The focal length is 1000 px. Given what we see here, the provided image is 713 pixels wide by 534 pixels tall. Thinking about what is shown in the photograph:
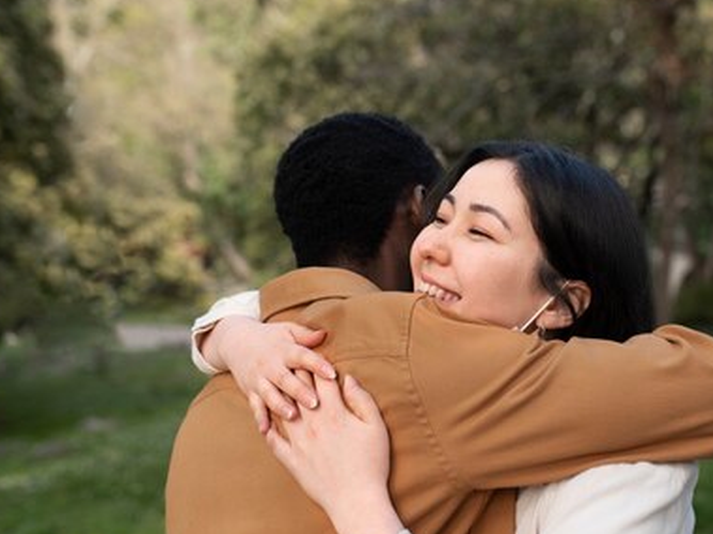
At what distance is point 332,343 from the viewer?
1.32m

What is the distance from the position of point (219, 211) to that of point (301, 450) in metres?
29.0

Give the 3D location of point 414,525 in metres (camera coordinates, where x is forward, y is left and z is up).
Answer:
(1.27, -0.07, -0.33)

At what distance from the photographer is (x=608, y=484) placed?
47.3 inches

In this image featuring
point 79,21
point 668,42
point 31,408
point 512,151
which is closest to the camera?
point 512,151

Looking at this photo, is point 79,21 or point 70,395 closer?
point 79,21

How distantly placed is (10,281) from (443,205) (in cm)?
1268

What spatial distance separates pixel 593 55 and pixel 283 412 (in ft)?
43.0

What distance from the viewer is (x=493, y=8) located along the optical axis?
13229 millimetres

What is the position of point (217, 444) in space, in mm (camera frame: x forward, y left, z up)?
(1400, 193, -247)

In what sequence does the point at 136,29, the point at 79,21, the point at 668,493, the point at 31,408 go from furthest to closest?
the point at 136,29 → the point at 31,408 → the point at 79,21 → the point at 668,493

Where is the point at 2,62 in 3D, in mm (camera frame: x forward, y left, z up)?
(12761, 4377, 2529)

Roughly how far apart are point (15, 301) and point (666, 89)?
893 cm

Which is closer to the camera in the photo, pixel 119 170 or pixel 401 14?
pixel 401 14

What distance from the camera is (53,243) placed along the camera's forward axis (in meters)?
14.2

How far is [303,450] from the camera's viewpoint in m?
1.29

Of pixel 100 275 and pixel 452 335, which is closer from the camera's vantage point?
pixel 452 335

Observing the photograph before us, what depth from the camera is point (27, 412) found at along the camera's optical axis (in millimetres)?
18302

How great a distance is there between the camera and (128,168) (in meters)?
26.3

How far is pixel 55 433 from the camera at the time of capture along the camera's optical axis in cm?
1538

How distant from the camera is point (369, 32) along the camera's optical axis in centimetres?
1442

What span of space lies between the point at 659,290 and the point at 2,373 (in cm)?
1604

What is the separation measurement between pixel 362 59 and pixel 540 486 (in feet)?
45.3
